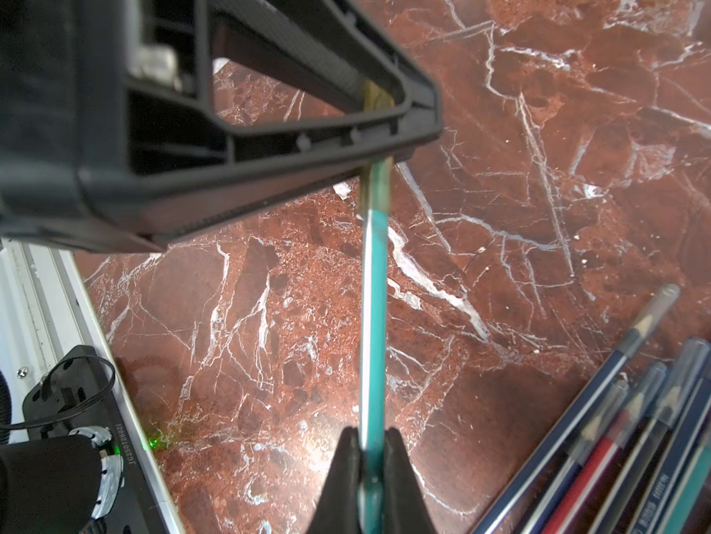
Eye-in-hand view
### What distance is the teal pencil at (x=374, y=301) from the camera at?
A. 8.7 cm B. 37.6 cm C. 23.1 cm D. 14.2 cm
A

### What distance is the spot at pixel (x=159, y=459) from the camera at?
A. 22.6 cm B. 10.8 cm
A

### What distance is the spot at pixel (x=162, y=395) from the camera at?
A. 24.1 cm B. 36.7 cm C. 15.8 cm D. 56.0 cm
A

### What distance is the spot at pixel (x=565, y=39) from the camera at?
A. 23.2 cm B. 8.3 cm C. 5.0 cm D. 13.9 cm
A

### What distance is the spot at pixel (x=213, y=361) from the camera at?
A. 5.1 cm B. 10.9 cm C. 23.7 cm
C

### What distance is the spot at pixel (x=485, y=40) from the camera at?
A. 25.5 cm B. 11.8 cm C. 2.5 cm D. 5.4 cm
A

